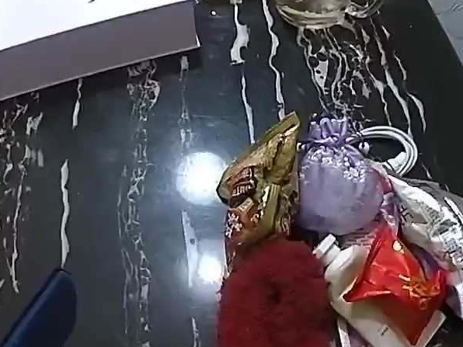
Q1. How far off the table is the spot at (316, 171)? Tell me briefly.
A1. Its height is 4.6 cm.

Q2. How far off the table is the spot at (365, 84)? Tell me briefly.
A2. It's 0.0 cm up.

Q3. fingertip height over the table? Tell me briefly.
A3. The tips are 19.3 cm up.

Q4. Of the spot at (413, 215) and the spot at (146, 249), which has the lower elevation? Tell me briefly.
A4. It's the spot at (146, 249).

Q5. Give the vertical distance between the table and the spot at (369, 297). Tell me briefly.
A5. Its height is 4.2 cm.

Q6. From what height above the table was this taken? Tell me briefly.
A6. The camera is at 32.0 cm.

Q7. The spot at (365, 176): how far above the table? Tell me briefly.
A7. It's 4.7 cm up.

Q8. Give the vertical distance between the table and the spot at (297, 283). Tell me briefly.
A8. It's 5.1 cm up.

